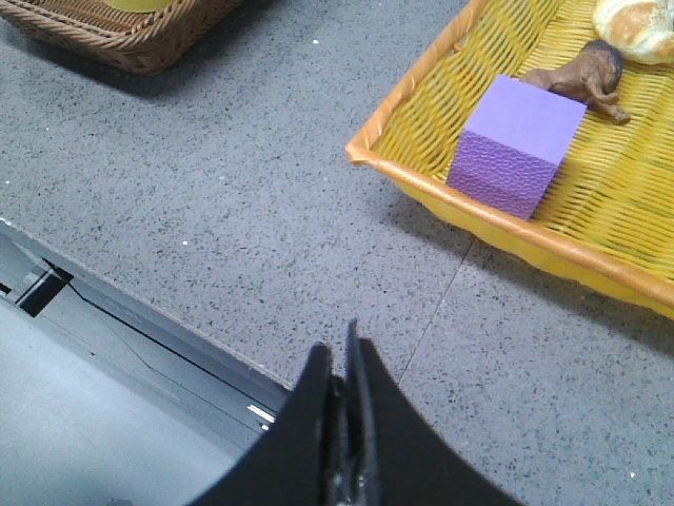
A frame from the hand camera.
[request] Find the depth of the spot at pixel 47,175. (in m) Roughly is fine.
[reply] Approximately 0.41 metres
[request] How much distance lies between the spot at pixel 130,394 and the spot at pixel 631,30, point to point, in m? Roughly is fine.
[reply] Approximately 1.09 metres
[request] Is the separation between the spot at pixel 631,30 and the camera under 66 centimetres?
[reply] Yes
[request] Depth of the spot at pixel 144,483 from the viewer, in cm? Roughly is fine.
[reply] Approximately 102 centimetres
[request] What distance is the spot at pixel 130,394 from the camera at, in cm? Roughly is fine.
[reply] Approximately 112 centimetres
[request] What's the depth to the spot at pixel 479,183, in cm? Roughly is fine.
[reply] Approximately 33 centimetres
